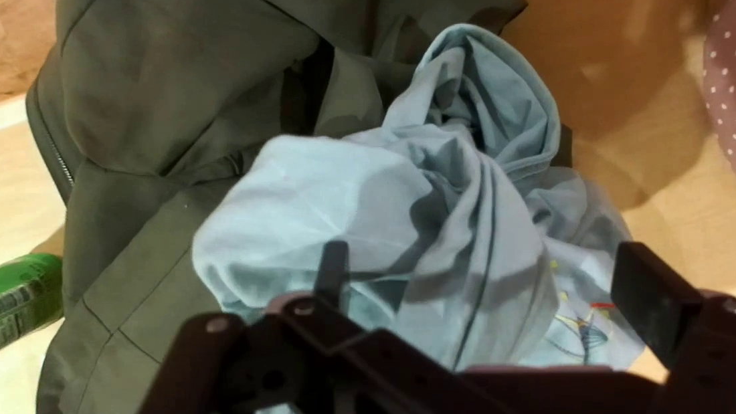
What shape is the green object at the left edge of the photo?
A cylinder
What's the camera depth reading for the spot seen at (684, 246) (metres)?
0.415
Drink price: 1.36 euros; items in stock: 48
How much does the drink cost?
The drink costs 1.36 euros.
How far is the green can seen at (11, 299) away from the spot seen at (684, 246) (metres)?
0.558
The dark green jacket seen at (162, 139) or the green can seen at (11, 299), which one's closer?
dark green jacket
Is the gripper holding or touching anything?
The gripper is right over the light blue cloth, but it isn't clear whether it is touching it.
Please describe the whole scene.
A crumpled light blue piece of clothing lies on top of a dark olive garment with a zip, on a pale wooden surface. A green can is partly in view at the left edge, and something reddish with white dots shows at the upper right. Dark gripper parts cover the bottom of the photo.
